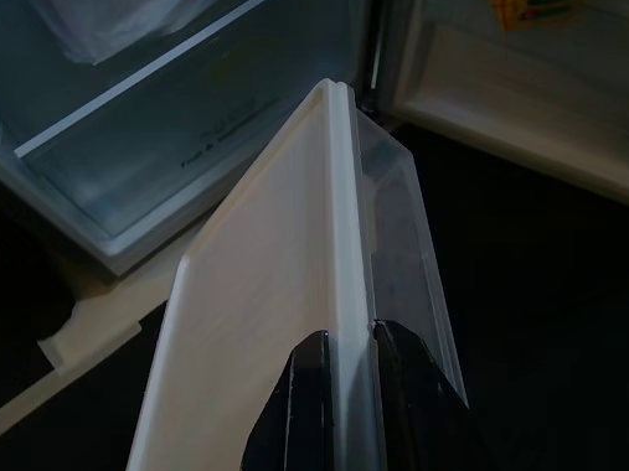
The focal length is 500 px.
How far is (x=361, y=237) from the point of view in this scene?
0.132 metres

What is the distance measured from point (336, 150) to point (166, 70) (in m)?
0.395

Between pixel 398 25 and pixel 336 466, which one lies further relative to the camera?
pixel 398 25

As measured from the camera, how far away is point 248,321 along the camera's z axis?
0.637 ft

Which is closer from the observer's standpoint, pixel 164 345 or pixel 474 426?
pixel 474 426

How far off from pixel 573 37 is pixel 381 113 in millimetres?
336

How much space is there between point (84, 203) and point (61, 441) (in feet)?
1.005

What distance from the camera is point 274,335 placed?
0.556ft

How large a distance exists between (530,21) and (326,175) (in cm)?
40.5

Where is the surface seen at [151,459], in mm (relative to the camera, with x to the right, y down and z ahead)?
(-79, 109, 239)

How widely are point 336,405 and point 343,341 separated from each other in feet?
0.051

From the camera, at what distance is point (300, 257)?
17.2 cm

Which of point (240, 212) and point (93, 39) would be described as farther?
point (93, 39)

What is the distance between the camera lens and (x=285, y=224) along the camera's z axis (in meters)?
0.195

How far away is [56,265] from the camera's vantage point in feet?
2.333

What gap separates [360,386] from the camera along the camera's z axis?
96 millimetres

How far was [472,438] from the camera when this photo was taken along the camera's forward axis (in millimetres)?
73

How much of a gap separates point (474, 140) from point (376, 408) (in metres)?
0.702

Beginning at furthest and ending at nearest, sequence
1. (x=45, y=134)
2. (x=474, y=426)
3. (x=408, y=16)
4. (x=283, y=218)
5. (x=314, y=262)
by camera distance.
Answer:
1. (x=408, y=16)
2. (x=45, y=134)
3. (x=283, y=218)
4. (x=314, y=262)
5. (x=474, y=426)

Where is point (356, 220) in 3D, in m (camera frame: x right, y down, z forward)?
(0.011, -0.004, 0.138)

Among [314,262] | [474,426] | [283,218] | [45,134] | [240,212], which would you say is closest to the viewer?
[474,426]

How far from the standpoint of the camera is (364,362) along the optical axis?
3.95 inches

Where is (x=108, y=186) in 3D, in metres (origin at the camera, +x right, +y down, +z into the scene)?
(-0.242, -0.057, 0.583)
